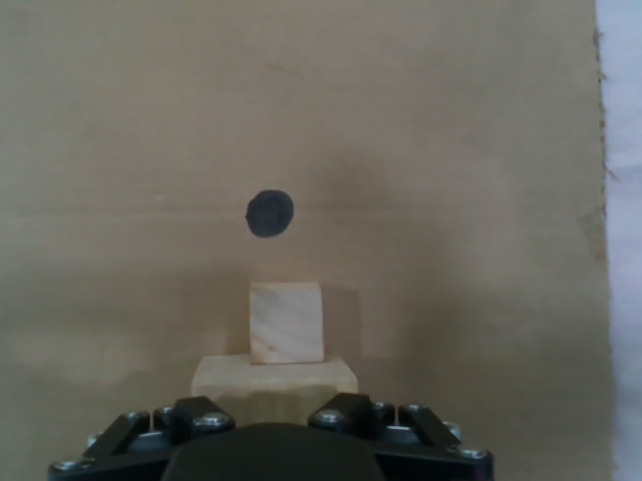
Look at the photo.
Depth of pixel 490,368 from the viewer? Answer in millimetres. Answer: 284
From the camera, how far is pixel 0,461? Answer in millimetres. Answer: 266
Tell me the distance from the camera to pixel 222,270. Answer in millimetres. Answer: 274
If you measured straight from pixel 222,270 to pixel 323,185 with a ruler, what would you get? Answer in millimetres. Answer: 61
How far from the camera would you say pixel 175,106 is? Answer in millimetres. Answer: 274
How much distance separates the camera from pixel 106,46? Answer in millimetres. Answer: 272
